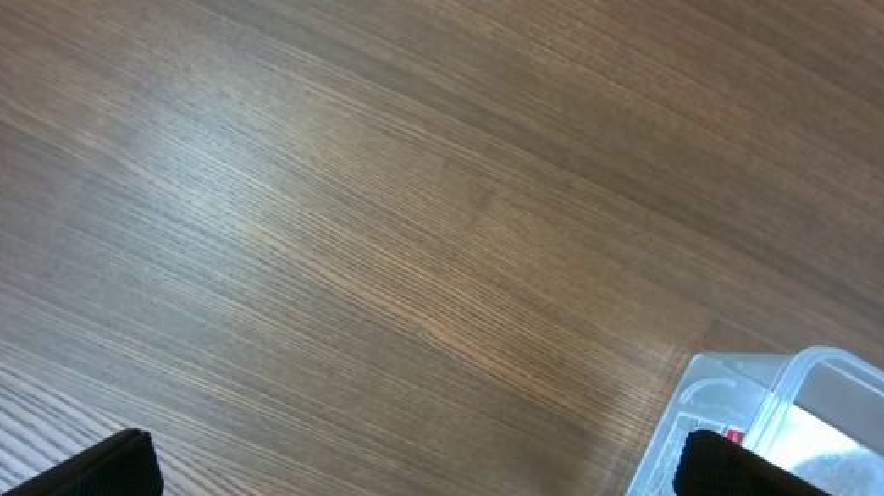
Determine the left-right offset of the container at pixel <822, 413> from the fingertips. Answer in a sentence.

The side offset from the fingertips to the container works out to 0.260 m to the right.

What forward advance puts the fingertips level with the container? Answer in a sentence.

Depth-wise, along the approach, the container lies in front of the fingers by 0.205 m.

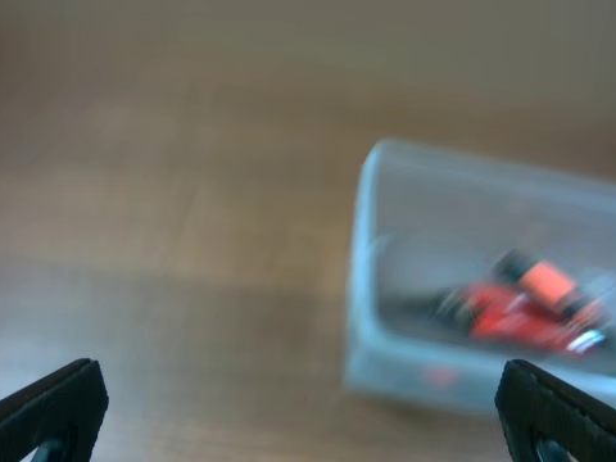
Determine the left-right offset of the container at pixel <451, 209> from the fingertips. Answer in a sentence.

The side offset from the fingertips to the container works out to 0.138 m to the right.

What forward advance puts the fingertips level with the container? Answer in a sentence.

Depth-wise, along the approach, the container lies in front of the fingers by 0.295 m.

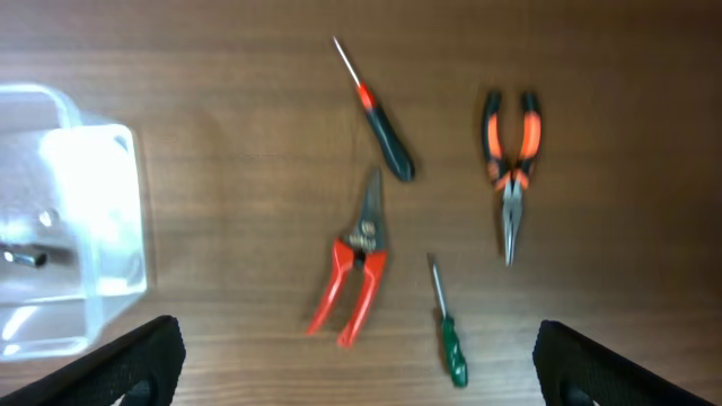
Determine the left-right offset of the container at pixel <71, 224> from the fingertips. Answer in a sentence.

The side offset from the fingertips to the container works out to 0.267 m to the left.

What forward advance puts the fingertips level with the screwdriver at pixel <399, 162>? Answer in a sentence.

Depth-wise, along the approach, the screwdriver at pixel <399, 162> lies in front of the fingers by 0.249 m.

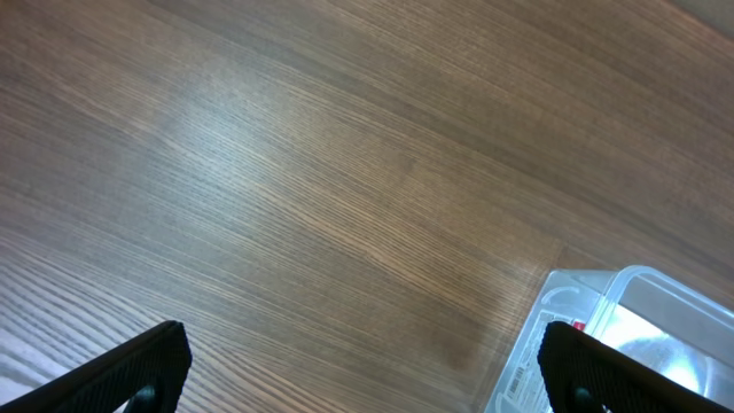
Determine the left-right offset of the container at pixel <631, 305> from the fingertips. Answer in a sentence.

The side offset from the fingertips to the container works out to 0.253 m to the right.

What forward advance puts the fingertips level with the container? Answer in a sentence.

Depth-wise, along the approach, the container lies in front of the fingers by 0.207 m.

